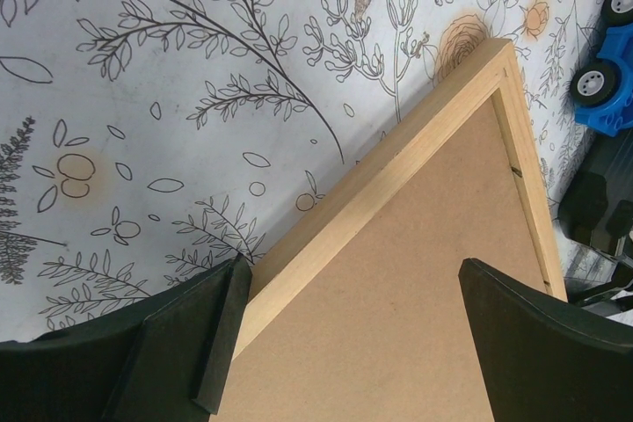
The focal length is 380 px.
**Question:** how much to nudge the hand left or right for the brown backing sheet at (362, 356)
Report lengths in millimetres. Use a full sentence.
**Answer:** With respect to the gripper tips, the lateral displacement of the brown backing sheet at (362, 356) is 5 millimetres right.

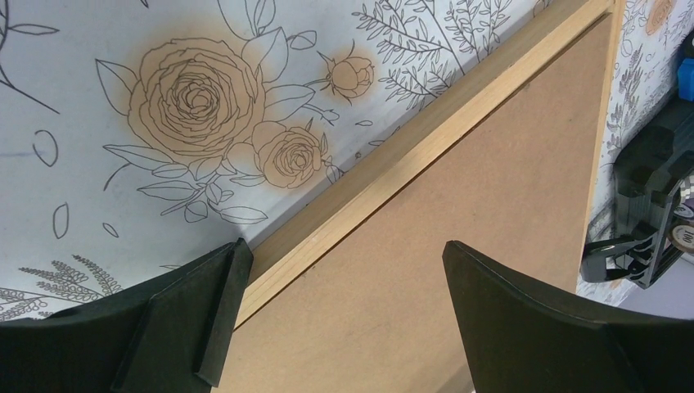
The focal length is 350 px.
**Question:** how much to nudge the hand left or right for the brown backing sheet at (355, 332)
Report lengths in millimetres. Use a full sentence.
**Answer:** With respect to the gripper tips, the lateral displacement of the brown backing sheet at (355, 332) is 6 millimetres right.

